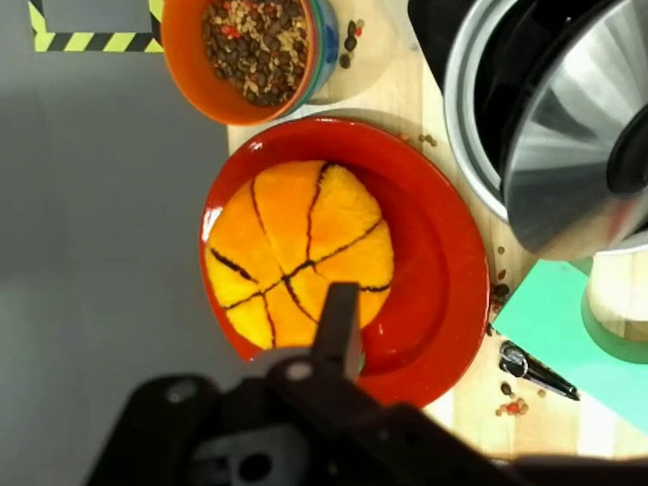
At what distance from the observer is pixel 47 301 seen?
7.174 feet

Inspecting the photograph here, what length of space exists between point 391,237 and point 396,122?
0.090 m

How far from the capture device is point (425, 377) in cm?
52.0

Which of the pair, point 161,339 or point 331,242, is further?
point 161,339

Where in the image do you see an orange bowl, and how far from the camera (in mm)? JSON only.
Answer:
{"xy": [190, 35], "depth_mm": 494}

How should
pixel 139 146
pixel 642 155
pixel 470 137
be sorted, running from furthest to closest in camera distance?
1. pixel 139 146
2. pixel 470 137
3. pixel 642 155

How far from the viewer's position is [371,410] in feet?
0.320

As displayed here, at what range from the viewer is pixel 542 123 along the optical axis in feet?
0.572

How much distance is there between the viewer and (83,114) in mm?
1907

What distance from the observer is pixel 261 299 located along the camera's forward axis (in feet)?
1.511

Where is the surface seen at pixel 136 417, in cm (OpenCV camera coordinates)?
(-2.8, 2.7, 10.4)

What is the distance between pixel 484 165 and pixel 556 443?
1.122ft

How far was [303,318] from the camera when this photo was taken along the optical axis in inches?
18.11

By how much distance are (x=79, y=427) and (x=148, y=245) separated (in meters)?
0.767

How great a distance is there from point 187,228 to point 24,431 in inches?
44.09

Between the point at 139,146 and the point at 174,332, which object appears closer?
the point at 139,146

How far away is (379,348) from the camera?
54.8 cm

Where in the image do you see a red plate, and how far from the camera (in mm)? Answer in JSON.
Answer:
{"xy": [436, 273], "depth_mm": 499}

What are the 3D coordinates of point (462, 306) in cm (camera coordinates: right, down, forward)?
(10.6, 4.9, 48.7)
